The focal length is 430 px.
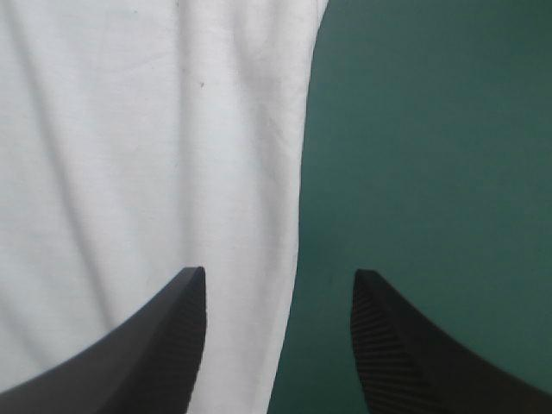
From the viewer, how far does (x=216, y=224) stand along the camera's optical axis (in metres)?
0.242

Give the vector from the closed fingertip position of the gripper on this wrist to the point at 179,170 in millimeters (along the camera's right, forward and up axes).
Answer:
(-55, 116, 41)

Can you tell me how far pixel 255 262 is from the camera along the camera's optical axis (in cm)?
25.2

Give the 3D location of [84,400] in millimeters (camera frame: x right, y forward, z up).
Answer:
(-27, 61, -30)

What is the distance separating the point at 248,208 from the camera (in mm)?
247

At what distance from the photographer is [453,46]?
0.888 ft

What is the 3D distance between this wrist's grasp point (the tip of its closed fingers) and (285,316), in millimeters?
145

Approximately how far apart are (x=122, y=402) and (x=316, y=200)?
209 millimetres

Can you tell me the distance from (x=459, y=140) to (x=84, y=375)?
0.255m

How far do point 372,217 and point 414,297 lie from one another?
5.6 cm

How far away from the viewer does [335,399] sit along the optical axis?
0.263 m

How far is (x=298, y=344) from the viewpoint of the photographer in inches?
10.31

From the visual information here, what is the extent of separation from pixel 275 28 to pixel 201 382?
0.700 feet

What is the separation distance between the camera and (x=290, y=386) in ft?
0.858

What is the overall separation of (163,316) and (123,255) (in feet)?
0.559

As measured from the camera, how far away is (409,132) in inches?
10.54

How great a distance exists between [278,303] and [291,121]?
0.356 ft

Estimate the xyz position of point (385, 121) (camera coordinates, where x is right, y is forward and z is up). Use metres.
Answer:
(0.069, 0.267, 0.041)

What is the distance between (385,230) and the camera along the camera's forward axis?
0.872 ft

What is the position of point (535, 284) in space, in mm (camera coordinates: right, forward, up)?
(163, 270, -61)

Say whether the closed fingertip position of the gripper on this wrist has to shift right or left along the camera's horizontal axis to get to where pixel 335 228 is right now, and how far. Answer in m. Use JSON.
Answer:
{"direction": "right", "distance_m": 0.036}

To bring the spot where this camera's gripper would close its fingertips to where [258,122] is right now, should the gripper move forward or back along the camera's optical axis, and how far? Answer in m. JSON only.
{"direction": "forward", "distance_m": 0.122}
